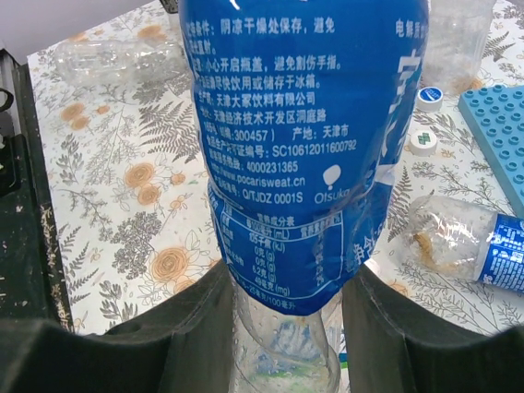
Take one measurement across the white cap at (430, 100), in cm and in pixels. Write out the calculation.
Physical size ~ 3.1 cm
Edges: (430, 87), (430, 112)
Apparent size = 112 - 87 = 25 px
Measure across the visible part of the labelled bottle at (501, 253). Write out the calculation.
Physical size ~ 5.4 cm
Edges: (493, 284), (511, 217)
Apparent size = sqrt((511 - 493)**2 + (284 - 217)**2) = 69 px
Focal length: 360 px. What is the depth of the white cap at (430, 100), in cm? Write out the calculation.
Depth = focal length * physical size / apparent size = 360 * 3.1 / 25 = 44.6 cm
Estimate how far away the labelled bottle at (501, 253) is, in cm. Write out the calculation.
Depth = focal length * physical size / apparent size = 360 * 5.4 / 69 = 28.2 cm
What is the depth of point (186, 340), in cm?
7.0
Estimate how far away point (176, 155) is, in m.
0.47
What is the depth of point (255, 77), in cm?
6.1
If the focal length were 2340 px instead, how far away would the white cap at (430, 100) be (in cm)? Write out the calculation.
Depth = focal length * physical size / apparent size = 2340 * 3.1 / 25 = 290.2 cm
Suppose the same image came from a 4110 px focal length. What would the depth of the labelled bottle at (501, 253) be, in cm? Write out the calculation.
Depth = focal length * physical size / apparent size = 4110 * 5.4 / 69 = 321.7 cm
